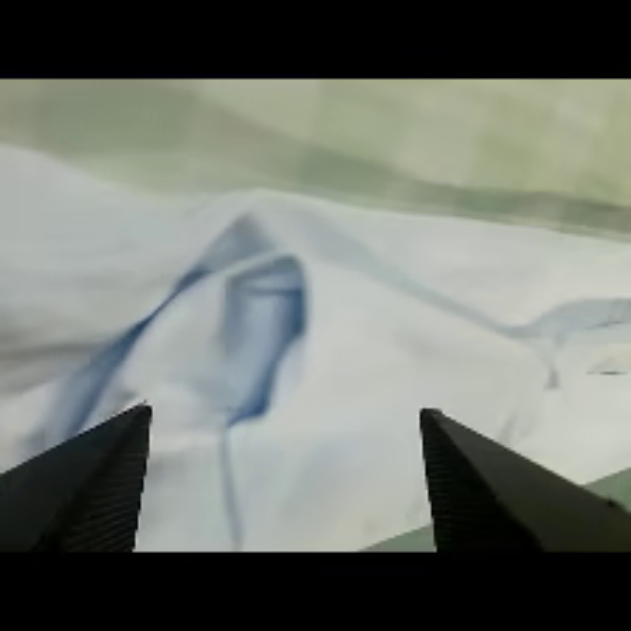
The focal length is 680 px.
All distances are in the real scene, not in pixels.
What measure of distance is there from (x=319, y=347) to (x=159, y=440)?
0.233 feet

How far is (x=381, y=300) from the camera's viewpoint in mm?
274

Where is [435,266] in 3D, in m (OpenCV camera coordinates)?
(0.059, -0.025, 0.284)

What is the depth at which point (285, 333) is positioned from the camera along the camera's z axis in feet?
0.83

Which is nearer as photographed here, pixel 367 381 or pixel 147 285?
pixel 147 285

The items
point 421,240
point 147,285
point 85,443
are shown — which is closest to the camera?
point 85,443

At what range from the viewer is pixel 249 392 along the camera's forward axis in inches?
10.05

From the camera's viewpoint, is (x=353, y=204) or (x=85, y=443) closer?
(x=85, y=443)

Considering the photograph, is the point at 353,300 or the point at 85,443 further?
the point at 353,300

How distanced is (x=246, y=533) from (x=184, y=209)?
154mm

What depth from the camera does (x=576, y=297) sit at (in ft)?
1.18

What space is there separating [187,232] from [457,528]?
0.14m

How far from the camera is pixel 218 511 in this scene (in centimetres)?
27.6

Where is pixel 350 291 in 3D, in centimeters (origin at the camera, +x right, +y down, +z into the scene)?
(2.2, -1.4, 26.2)

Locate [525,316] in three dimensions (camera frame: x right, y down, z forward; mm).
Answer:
(116, -5, 340)

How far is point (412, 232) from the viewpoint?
0.27 metres

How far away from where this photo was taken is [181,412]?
0.791 feet

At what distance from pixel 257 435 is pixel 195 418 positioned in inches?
1.29

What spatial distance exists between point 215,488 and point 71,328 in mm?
101

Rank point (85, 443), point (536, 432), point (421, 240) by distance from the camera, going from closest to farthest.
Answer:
point (85, 443), point (421, 240), point (536, 432)

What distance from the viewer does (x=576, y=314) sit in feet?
1.21

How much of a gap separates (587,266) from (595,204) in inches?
1.46

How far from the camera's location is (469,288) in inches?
11.97
